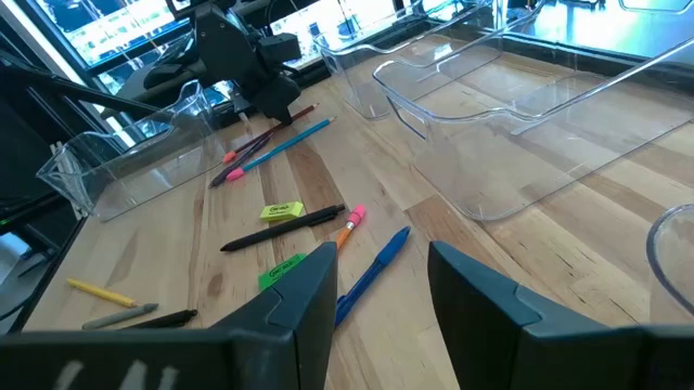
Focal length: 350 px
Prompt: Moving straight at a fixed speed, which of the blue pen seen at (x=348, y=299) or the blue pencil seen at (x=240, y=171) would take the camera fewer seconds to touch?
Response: the blue pen

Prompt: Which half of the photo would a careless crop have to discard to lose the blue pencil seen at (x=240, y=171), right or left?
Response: left

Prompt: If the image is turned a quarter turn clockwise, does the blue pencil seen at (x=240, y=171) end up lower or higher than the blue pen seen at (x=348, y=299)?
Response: higher

